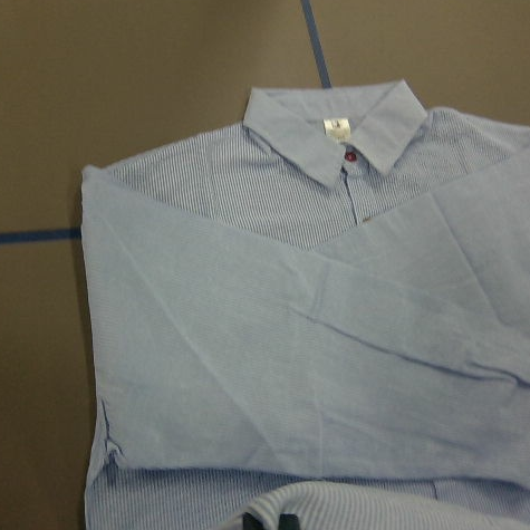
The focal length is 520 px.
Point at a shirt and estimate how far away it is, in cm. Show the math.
Location: (258, 175)
Edges: (324, 90), (345, 473)
Size in the image = √((345 − 324)² + (473 − 90)²) = 384 px
Physical size ≈ 36.6 cm
Distance = focal length × physical size / size in the image = 520 × 36.6 / 384 = 49.6 cm
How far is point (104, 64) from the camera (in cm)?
50.5
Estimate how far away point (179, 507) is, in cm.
38.1
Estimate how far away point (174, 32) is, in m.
0.53
